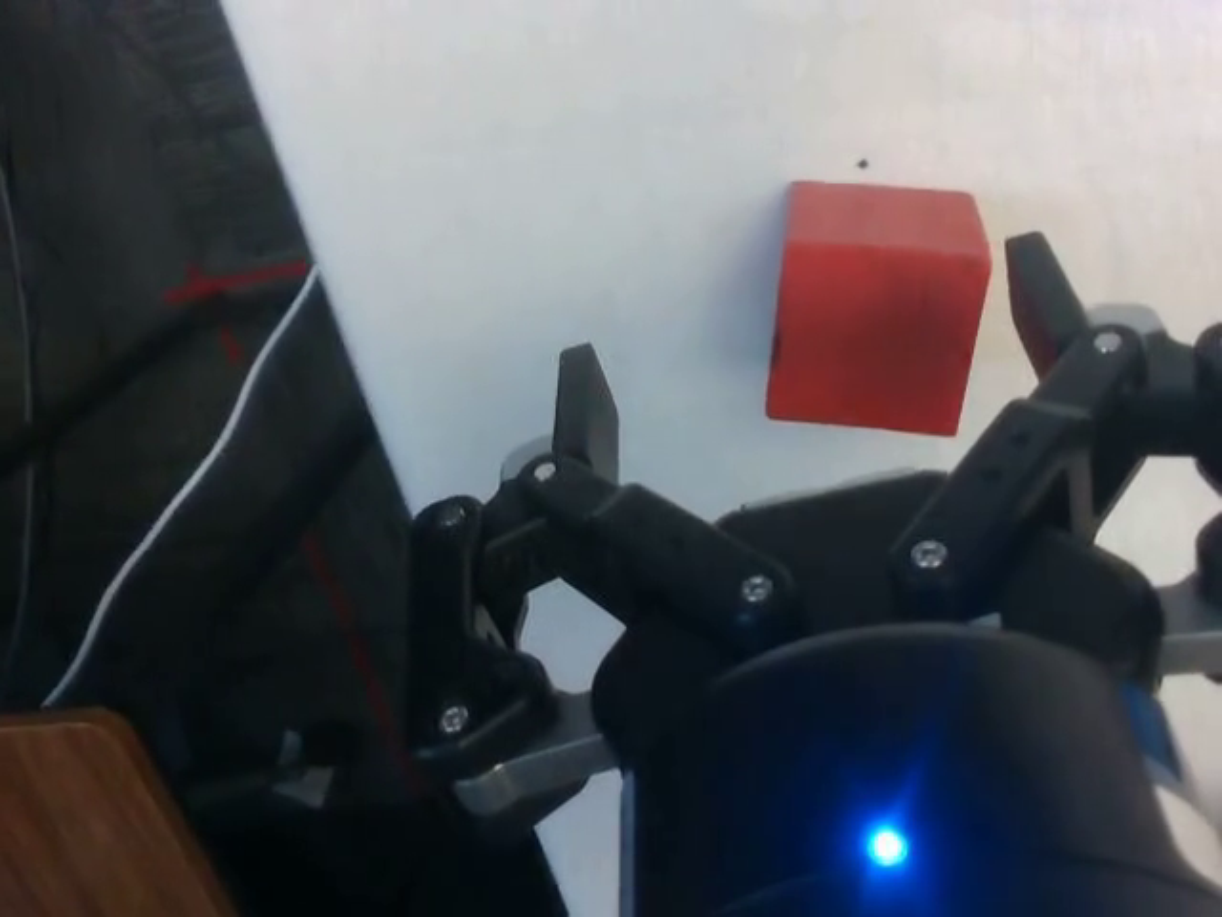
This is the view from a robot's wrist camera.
the red block near (879,308) span across: 5 centimeters
the red block near (879,308) distance from viewpoint: 28 centimeters
